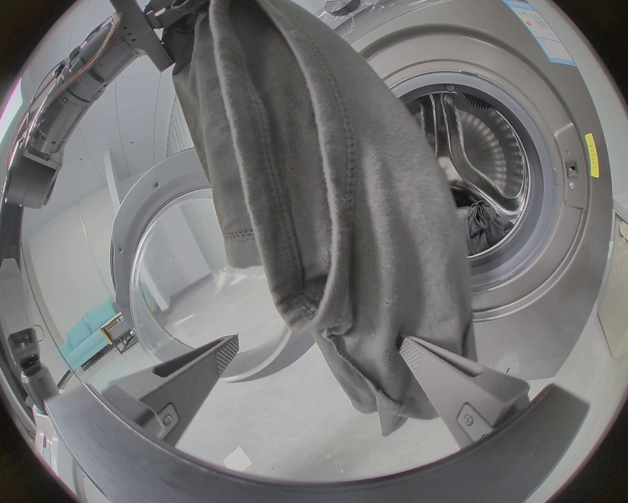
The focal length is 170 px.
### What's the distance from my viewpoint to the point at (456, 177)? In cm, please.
35.3 centimeters.

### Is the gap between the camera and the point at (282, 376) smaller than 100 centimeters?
Yes.

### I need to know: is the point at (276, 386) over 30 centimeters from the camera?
Yes.

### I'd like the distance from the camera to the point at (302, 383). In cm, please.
49.4 centimeters.

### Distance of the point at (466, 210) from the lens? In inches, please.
10.8 inches.

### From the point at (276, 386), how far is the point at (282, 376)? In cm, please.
4.8 centimeters.

